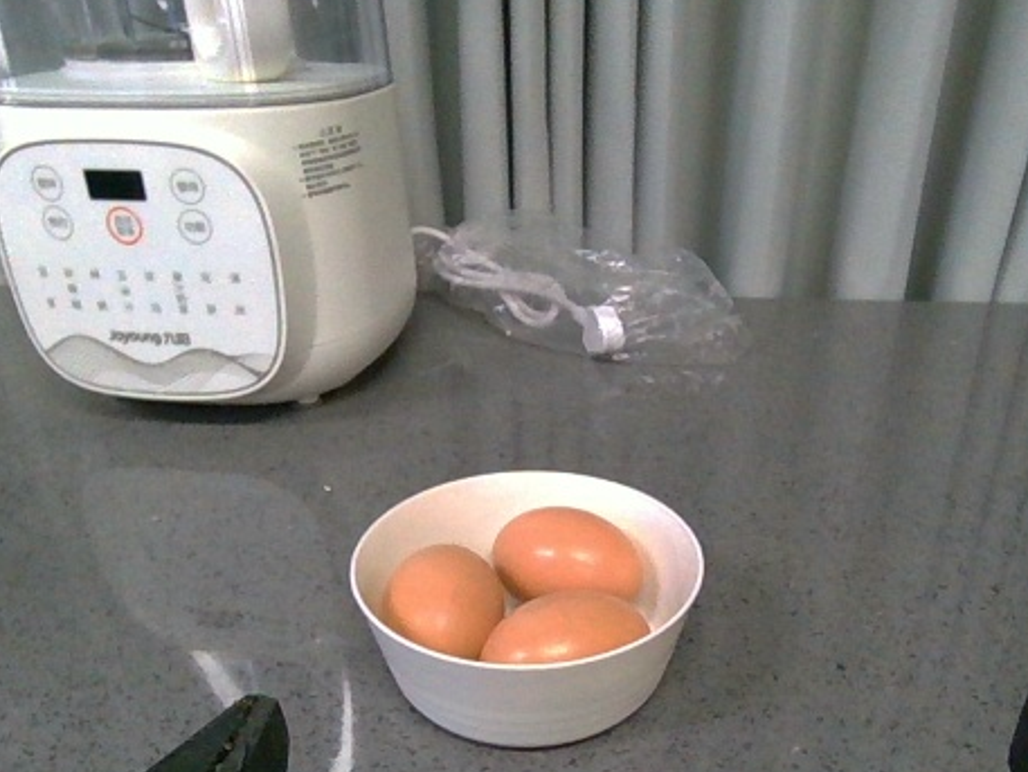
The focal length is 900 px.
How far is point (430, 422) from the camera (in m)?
0.512
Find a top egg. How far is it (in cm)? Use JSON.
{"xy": [554, 548], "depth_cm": 32.2}
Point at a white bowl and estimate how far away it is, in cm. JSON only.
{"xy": [484, 701], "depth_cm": 26.6}
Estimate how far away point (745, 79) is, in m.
0.654
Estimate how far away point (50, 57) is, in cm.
45.7
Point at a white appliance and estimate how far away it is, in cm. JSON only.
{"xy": [194, 187], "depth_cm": 42.4}
